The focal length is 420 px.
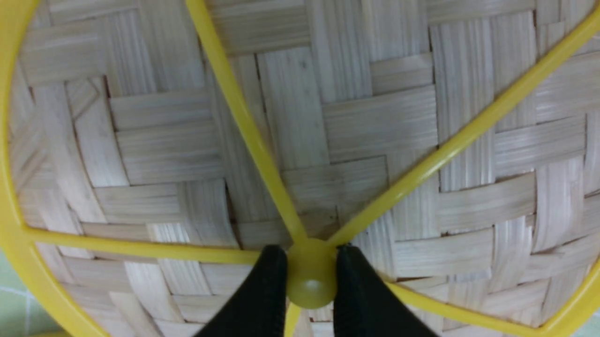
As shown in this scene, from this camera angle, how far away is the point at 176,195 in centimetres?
11.8

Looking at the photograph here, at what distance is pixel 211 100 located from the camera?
109mm

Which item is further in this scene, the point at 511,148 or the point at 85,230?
the point at 85,230

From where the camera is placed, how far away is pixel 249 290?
9.0 centimetres

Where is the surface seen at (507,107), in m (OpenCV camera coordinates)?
(0.050, -0.016, 0.104)

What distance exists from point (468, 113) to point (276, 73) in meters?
0.049

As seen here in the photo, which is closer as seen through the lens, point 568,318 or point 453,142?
point 453,142

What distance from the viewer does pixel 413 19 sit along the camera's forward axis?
0.322ft

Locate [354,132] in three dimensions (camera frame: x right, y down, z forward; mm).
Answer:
(13, -11, 107)

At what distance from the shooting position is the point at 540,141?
0.353 ft

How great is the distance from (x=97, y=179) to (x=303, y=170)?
0.191 feet

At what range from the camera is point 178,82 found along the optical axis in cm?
10.8

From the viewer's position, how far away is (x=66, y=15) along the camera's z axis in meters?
0.105

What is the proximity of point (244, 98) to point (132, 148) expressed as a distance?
0.034 meters

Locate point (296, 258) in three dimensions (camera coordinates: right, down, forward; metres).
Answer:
(-0.001, 0.022, 0.110)

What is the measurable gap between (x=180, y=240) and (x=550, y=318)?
0.115 meters

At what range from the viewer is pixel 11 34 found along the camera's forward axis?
0.109m

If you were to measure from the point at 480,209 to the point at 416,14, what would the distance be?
5.3cm

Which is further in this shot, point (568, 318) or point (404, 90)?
point (568, 318)

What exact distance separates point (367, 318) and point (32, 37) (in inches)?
4.17

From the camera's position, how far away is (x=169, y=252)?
0.126 m
